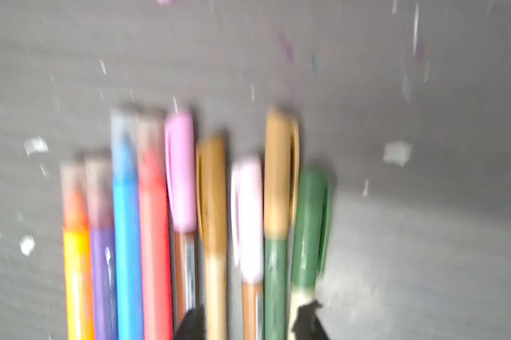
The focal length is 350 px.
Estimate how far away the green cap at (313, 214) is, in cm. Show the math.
Real span ≈ 5.7 cm
Endpoints: (306, 287), (318, 169)
Span in pixels = √((318 − 306)² + (287 − 169)²) = 119 px
Distance = focal length × real span / span in pixels = 350 × 5.7 / 119 = 16.8 cm
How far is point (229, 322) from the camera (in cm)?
19.5
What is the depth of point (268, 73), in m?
0.185
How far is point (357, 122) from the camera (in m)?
0.176
